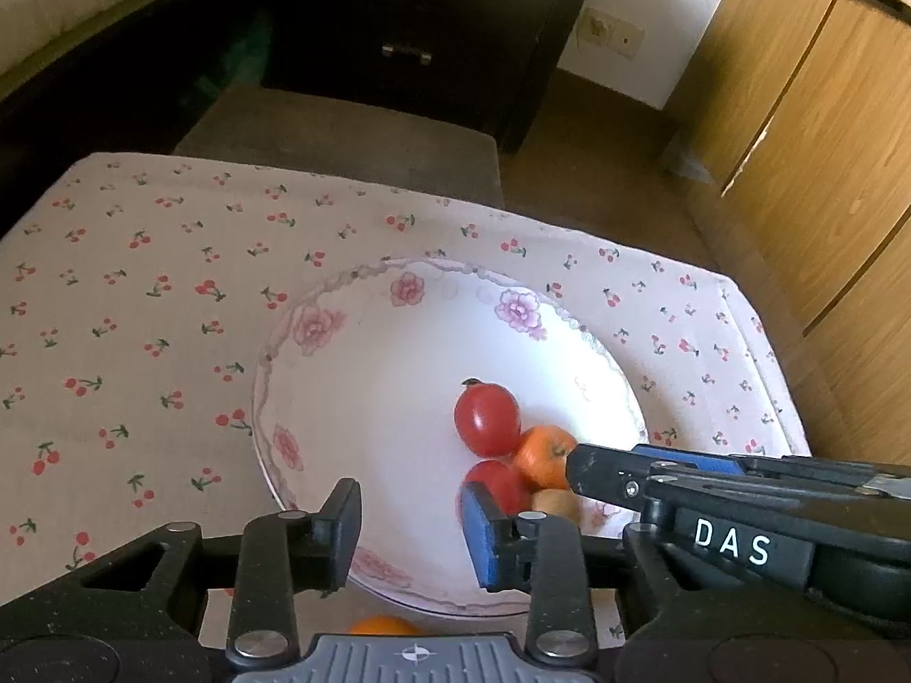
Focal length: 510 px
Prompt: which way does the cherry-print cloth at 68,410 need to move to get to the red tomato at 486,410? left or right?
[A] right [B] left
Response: A

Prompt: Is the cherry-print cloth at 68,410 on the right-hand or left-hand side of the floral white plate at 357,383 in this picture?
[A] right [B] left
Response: B

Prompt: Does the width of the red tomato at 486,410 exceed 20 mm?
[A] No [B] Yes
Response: B

